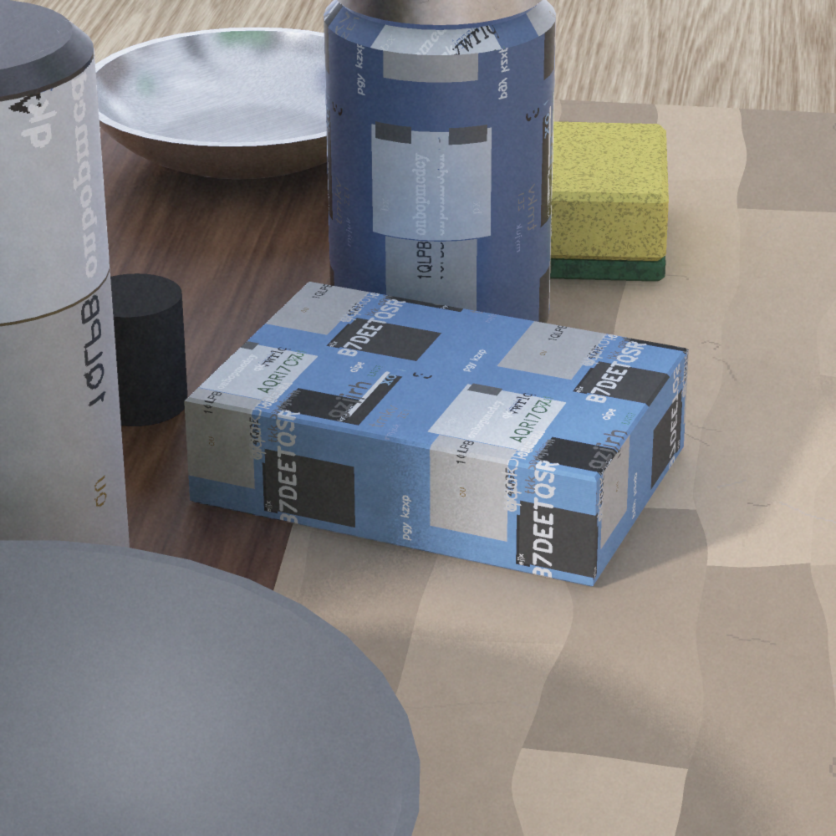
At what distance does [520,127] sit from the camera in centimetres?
63.2

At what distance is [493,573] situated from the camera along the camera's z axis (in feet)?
1.88

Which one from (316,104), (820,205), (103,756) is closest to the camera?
(103,756)

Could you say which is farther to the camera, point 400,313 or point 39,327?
point 400,313

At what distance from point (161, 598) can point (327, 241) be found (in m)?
0.27

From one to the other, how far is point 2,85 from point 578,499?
0.16 m

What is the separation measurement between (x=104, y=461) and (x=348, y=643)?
0.10m

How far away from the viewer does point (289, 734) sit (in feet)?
1.53

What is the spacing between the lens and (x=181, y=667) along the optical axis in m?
0.48

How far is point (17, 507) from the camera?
1.725 feet

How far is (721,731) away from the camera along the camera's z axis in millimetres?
519

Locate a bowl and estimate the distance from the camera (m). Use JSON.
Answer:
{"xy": [220, 101], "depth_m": 0.822}

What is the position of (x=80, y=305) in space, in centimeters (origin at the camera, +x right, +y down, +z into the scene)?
(-7.0, -2.3, 51.5)

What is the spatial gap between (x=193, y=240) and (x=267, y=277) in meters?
0.04

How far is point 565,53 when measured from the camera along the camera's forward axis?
324.5cm

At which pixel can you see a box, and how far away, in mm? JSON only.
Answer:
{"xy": [440, 430], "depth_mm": 573}

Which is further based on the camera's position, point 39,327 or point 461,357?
point 461,357

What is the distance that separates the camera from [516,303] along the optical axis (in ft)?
2.15

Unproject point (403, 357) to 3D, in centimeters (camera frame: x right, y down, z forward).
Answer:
(-0.4, -1.5, 60.6)
